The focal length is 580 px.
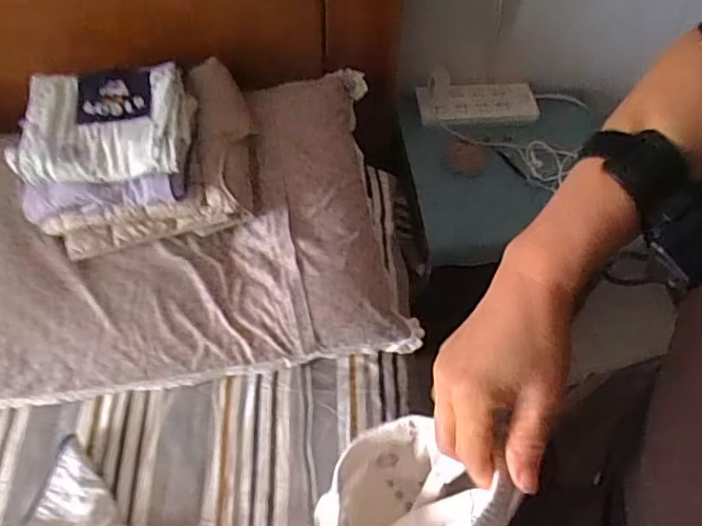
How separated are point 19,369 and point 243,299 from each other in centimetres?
28.8

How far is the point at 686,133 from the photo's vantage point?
0.330 metres

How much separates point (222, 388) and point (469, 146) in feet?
1.975

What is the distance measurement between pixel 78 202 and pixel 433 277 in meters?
0.570

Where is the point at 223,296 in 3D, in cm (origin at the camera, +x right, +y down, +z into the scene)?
(-17.3, 4.4, 81.0)

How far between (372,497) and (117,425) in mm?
413

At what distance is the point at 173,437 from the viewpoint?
2.534ft

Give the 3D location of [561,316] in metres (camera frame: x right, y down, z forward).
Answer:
(0.119, 0.030, 0.331)

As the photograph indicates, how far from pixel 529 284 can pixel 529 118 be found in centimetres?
88.8

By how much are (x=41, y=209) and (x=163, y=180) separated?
17.6 cm

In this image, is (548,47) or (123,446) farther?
(548,47)

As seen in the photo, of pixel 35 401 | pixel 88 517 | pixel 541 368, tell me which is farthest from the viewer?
pixel 35 401

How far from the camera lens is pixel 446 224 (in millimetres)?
1011

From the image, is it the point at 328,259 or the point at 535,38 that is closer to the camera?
the point at 328,259

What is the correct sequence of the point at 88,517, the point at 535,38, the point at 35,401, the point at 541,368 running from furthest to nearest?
1. the point at 535,38
2. the point at 35,401
3. the point at 88,517
4. the point at 541,368

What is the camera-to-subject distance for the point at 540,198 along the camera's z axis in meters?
1.044

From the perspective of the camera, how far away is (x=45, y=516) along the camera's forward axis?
711mm

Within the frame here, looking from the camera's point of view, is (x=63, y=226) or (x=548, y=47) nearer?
(x=63, y=226)

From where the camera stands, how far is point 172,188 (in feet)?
2.524

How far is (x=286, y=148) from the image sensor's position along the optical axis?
85.5 centimetres

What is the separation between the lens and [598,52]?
3.962 ft

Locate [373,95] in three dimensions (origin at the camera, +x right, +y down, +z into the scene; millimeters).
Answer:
(43, -319, 1086)

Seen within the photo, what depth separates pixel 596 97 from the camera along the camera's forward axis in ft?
4.062
